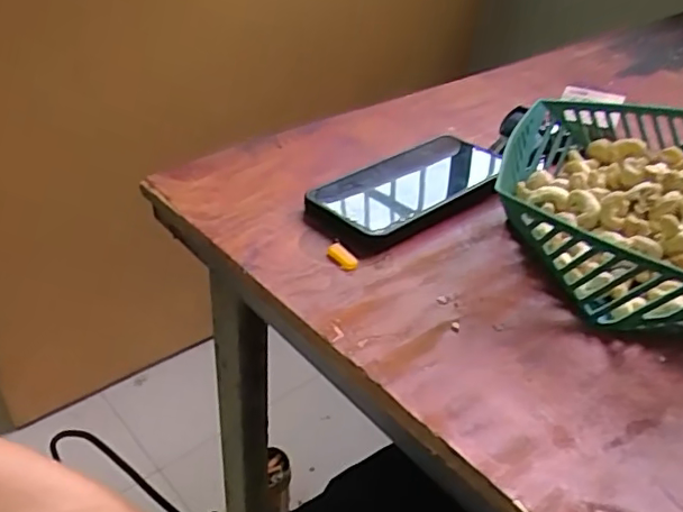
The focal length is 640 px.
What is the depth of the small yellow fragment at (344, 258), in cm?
41.3
